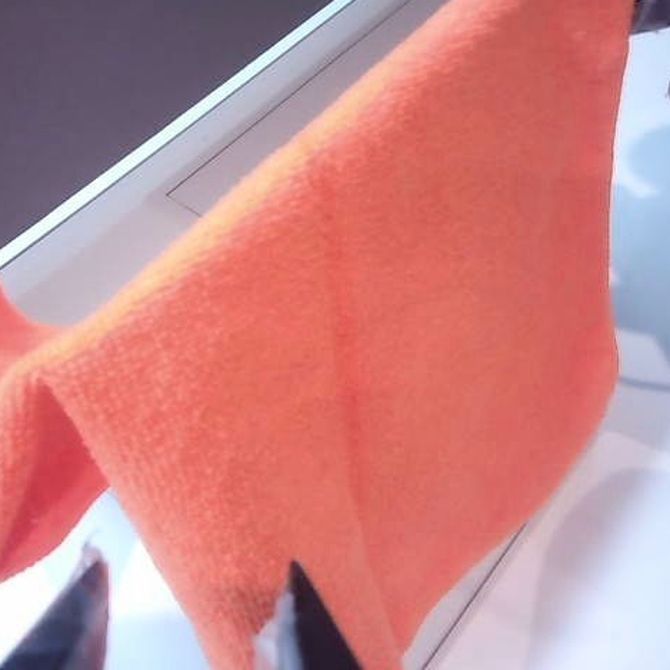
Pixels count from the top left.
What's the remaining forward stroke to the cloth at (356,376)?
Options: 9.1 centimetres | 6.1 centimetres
9.1 centimetres
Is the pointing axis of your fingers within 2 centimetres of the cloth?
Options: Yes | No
No
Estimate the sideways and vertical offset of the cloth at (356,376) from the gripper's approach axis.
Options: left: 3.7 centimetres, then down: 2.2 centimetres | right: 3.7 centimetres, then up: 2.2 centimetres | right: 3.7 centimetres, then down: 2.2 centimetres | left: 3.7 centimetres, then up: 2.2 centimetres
right: 3.7 centimetres, then down: 2.2 centimetres
